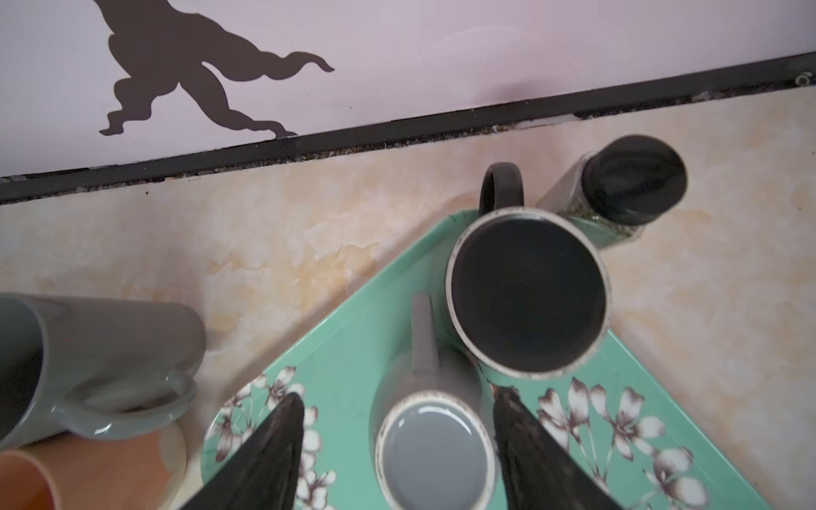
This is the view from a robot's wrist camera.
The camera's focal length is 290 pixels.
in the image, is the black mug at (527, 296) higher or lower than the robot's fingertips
Higher

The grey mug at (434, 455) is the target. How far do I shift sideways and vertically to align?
19 millimetres to the right, 50 millimetres down

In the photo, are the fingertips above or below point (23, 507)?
Above

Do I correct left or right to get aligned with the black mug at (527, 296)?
Right

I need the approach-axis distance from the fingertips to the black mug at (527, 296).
About 55 millimetres

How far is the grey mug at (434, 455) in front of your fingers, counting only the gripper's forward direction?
About 12 millimetres

